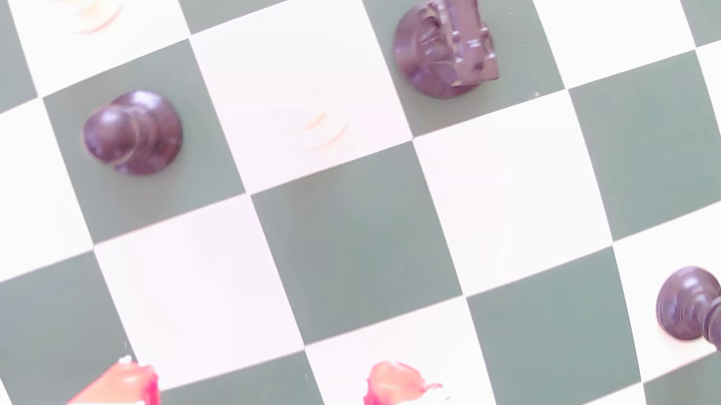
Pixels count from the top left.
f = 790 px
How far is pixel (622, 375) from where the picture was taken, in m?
Approx. 0.180 m.
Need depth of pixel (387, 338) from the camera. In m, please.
Approx. 0.176 m.
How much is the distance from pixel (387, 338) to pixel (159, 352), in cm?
Approx. 5.2 cm.
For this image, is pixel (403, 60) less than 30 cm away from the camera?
Yes.
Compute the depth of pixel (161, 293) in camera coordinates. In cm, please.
Approx. 17.3 cm.
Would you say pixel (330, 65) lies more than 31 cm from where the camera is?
No.
